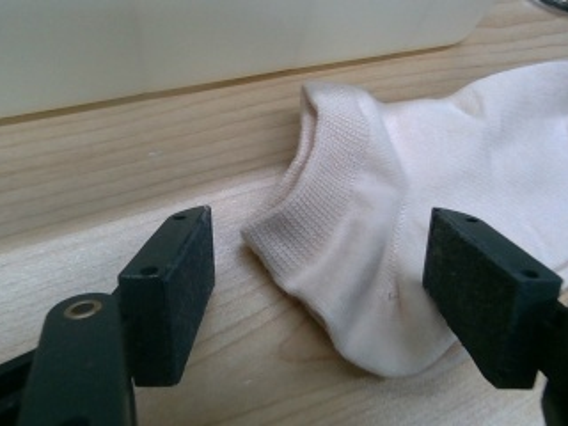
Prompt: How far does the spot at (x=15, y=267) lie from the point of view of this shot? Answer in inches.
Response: The depth is 4.1 in.

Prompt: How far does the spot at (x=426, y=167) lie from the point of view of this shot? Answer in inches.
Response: The depth is 4.8 in.

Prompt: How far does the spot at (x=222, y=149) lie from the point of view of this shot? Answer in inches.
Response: The depth is 5.3 in.

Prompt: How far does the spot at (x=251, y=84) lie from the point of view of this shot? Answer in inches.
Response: The depth is 6.0 in.

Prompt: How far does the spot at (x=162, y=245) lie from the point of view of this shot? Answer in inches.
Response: The depth is 3.0 in.

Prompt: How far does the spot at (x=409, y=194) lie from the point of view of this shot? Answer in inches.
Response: The depth is 4.4 in.

